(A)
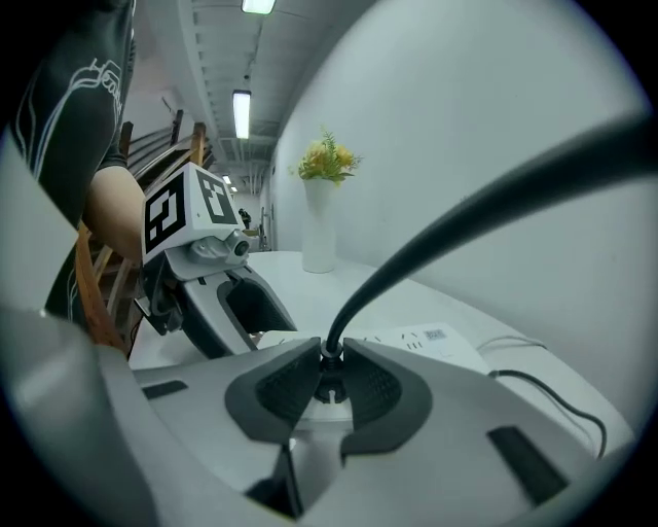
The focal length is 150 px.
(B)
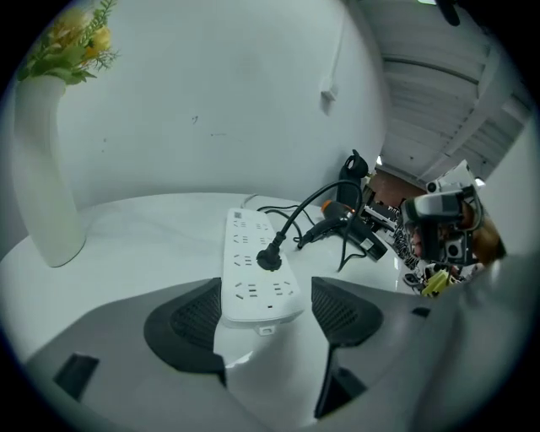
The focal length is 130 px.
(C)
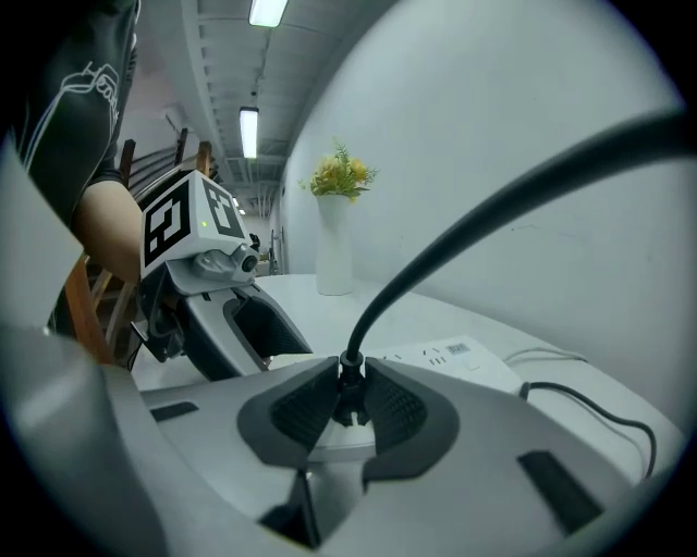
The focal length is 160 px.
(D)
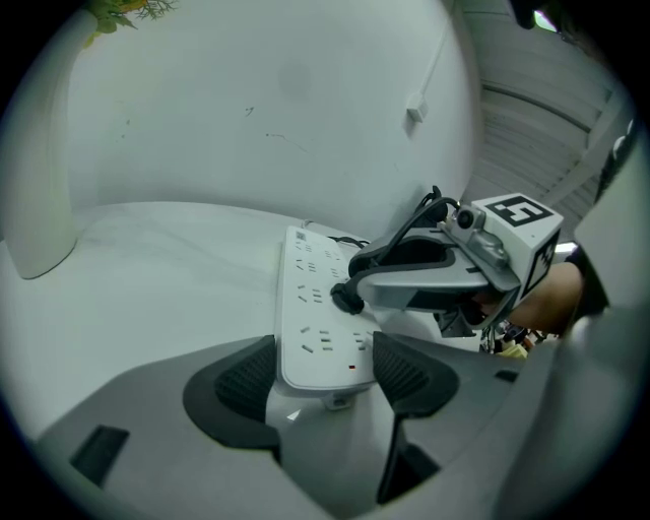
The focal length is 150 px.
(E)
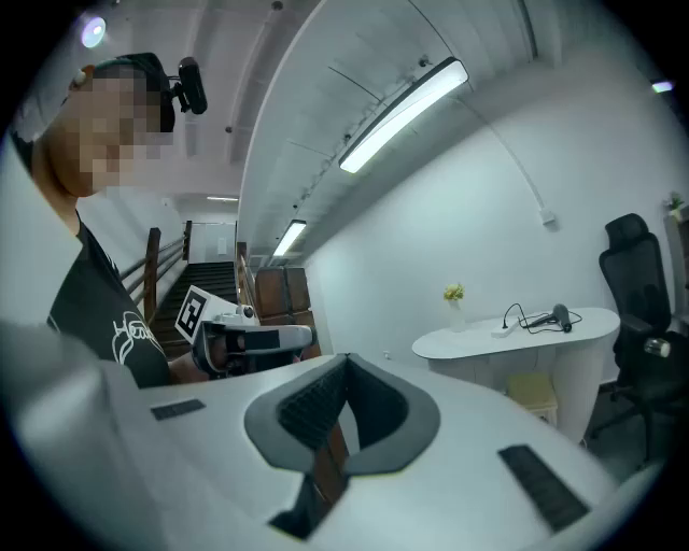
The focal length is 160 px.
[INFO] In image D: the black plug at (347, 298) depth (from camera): 0.13m.
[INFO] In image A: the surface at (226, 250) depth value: 0.13m.
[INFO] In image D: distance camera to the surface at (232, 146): 0.25m.
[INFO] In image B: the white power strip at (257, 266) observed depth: 0.16m.
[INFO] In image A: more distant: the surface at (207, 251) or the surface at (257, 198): The surface at (257, 198).
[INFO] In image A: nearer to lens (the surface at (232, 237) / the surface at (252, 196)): The surface at (232, 237).
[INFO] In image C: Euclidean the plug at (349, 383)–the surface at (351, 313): 0.22m.
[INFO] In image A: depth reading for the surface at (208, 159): 2.65m.
